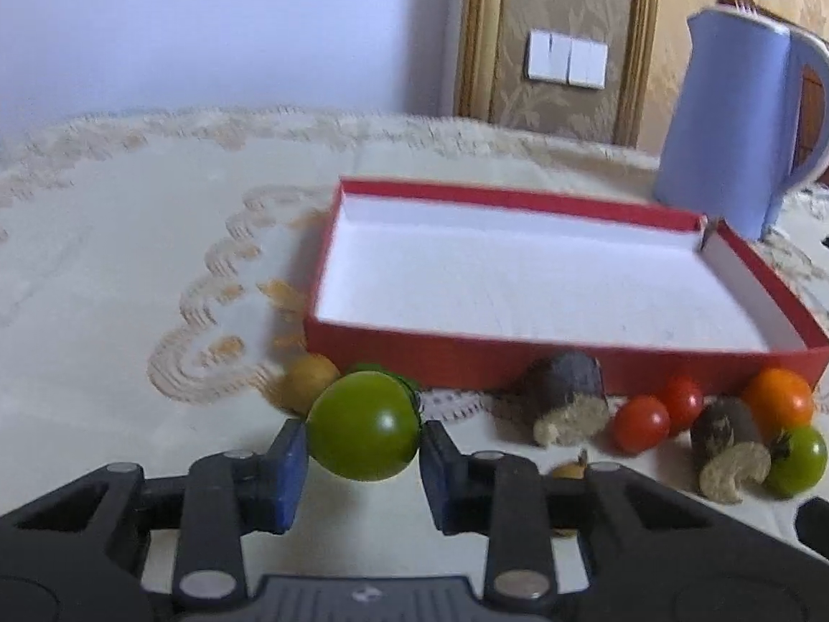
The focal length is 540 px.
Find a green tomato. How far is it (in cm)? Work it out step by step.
Position in the image: (362, 425)
Edges: (363, 371), (363, 480)
Span in the image = 480 - 371 = 109 px
Real span ≈ 3.1 cm
Distance = focal length * real span / span in the image = 540 * 3.1 / 109 = 15.4 cm
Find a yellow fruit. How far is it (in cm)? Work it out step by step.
Position in the image: (310, 373)
Edges: (284, 405), (326, 357)
Span in the image = sqrt((326 - 284)^2 + (405 - 357)^2) = 64 px
Real span ≈ 2.8 cm
Distance = focal length * real span / span in the image = 540 * 2.8 / 64 = 23.6 cm
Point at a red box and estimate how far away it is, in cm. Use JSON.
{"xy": [450, 286], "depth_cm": 32.6}
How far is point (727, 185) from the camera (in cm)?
43.9
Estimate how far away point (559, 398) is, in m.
0.21
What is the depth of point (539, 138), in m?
0.69
